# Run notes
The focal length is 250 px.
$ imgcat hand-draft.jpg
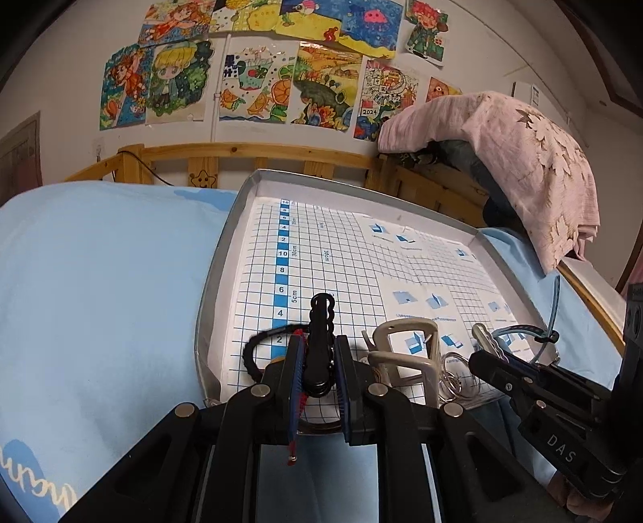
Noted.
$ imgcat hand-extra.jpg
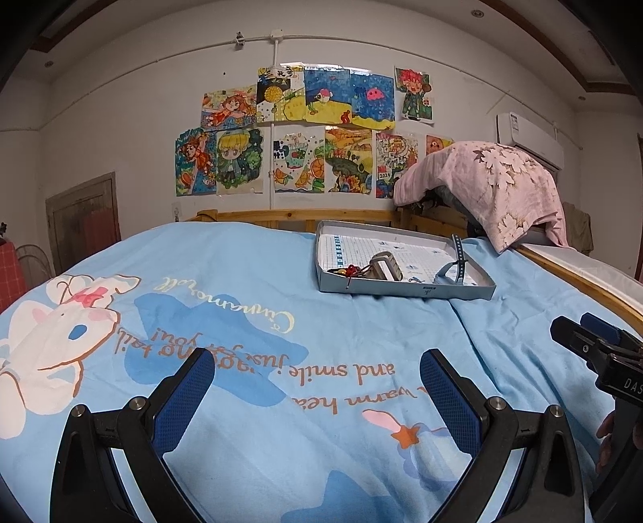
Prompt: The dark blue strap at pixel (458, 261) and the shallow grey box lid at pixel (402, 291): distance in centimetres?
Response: 11.7 cm

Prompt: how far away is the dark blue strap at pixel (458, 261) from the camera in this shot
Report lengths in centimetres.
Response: 37.9 cm

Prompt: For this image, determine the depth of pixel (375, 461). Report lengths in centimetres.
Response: 14.0 cm

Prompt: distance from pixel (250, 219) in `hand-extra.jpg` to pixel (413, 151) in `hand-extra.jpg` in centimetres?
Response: 97.5 cm

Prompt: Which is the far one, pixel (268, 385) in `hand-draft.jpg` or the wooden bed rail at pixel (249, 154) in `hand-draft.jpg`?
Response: The wooden bed rail at pixel (249, 154) in `hand-draft.jpg`

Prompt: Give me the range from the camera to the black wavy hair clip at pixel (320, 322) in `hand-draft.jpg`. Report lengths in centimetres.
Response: 12.3 cm

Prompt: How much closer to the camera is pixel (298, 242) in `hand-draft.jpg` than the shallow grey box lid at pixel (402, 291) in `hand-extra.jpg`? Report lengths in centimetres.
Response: 16.2 cm

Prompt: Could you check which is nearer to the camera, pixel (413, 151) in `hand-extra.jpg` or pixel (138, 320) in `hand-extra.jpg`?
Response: Pixel (138, 320) in `hand-extra.jpg`

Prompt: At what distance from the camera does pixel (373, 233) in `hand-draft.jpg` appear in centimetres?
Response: 27.4 cm

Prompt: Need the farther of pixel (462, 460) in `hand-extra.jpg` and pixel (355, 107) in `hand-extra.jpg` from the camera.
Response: Pixel (355, 107) in `hand-extra.jpg`

